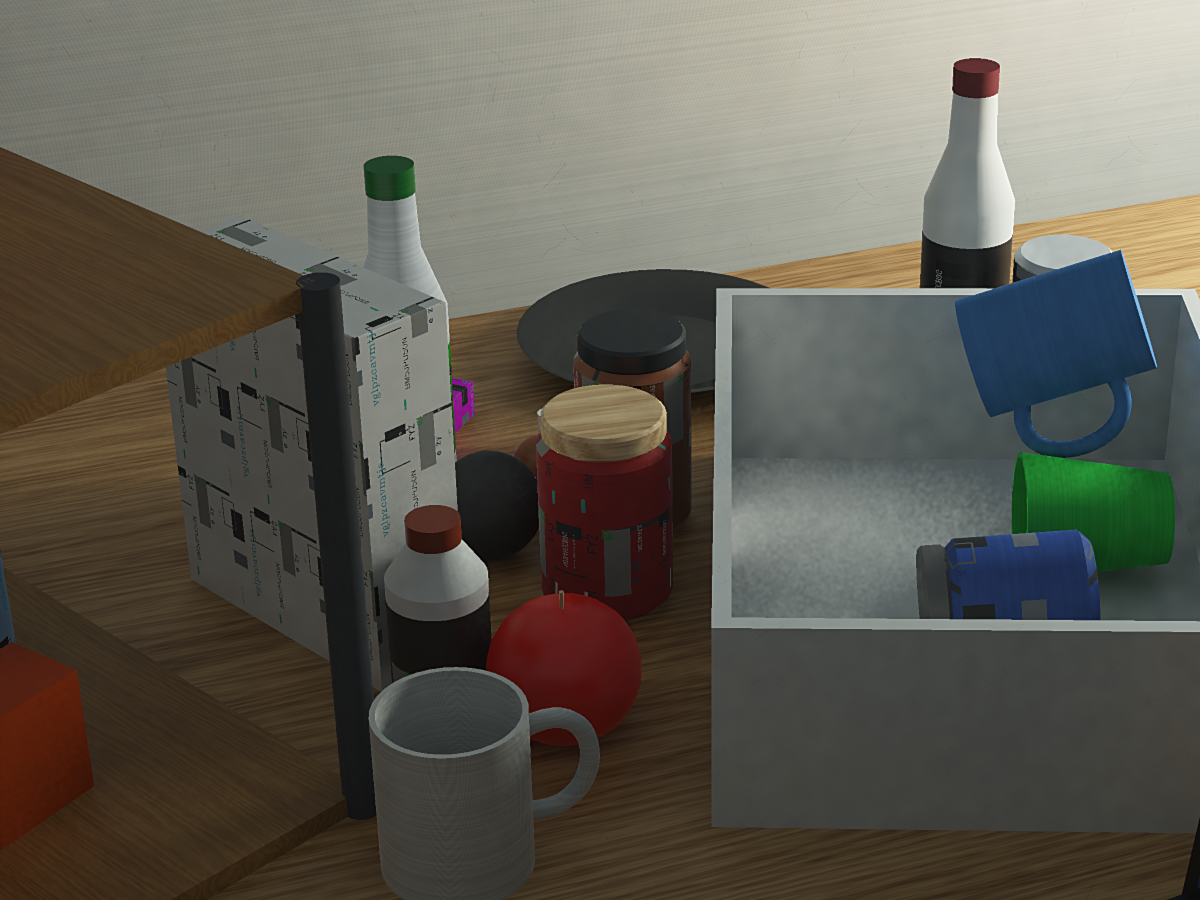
Taking depth into account, the ball at [496, 503] and the cup at [1097, 507] are 0.4 m apart.
The spot at [1176, 639] lies at roughly 1.1 m from the camera.
In camera coordinates, the cup at [1097, 507] has a depth of 1.4 m.
Of the spot at [617, 454] and the spot at [1141, 270], the one farther from the camera is the spot at [1141, 270].
Looking through the camera, the jar at [606, 498] is about 1.3 m away.
Along the camera's viewing axis, the ball at [496, 503] is 1.4 m out.
